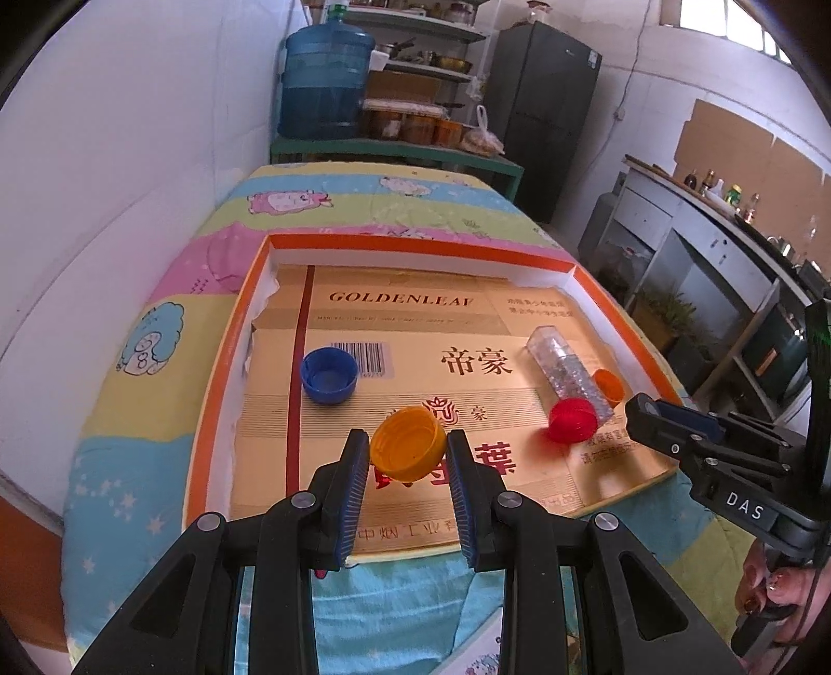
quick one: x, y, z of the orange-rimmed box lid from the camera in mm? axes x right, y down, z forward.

6, -95, 260

